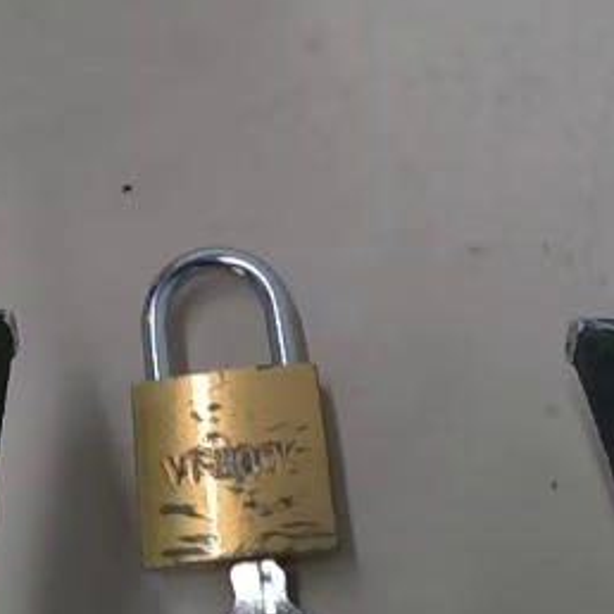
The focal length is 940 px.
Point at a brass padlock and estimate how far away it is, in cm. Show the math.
Pixel: (232, 462)
Edges: (138, 482), (330, 470)
Size in pixels = √((330 - 138)² + (482 - 470)²) = 192 px
Physical size ≈ 2.2 cm
Distance from the camera = focal length · physical size / size in pixels = 940 · 2.2 / 192 = 10.8 cm
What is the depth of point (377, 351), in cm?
11.2
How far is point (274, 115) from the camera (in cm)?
12.6
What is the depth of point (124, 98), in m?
0.13
